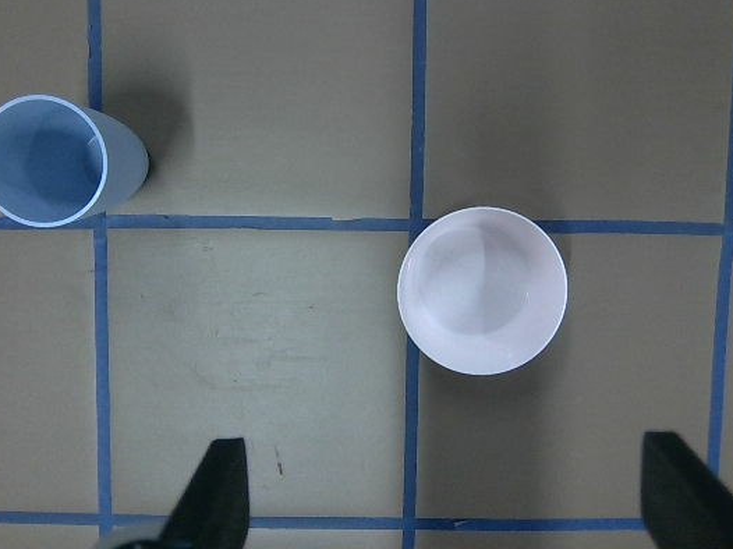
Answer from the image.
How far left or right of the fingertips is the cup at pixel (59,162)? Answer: left: 25.4 cm
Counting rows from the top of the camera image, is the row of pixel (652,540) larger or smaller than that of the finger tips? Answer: larger
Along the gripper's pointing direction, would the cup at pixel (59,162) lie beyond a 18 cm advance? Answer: yes
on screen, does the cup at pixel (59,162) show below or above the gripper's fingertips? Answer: above
